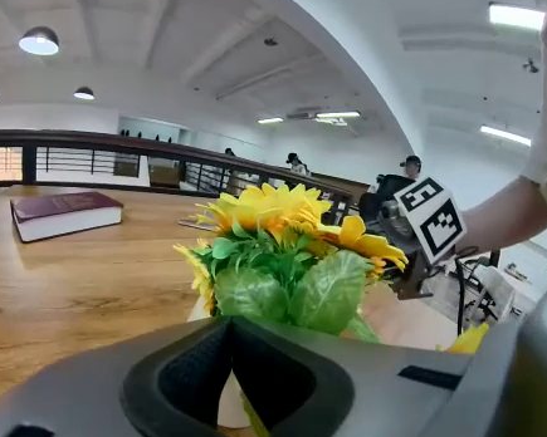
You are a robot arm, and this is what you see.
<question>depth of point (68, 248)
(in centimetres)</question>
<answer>approx. 19.6cm</answer>
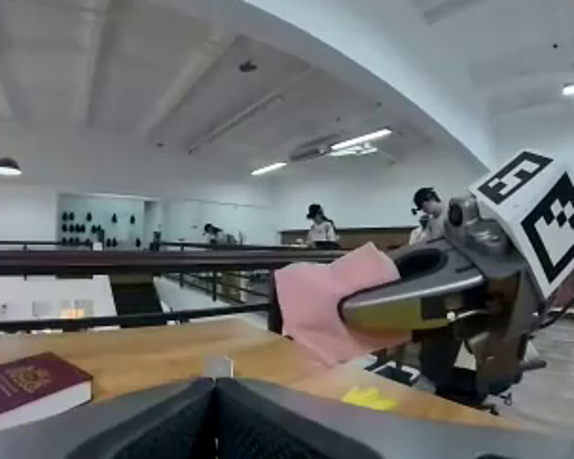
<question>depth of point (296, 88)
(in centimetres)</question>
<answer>approx. 402.6cm</answer>
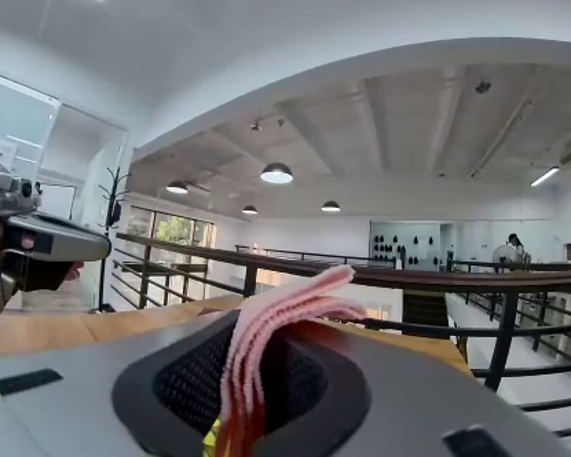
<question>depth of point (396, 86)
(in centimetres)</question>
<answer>approx. 269.3cm</answer>
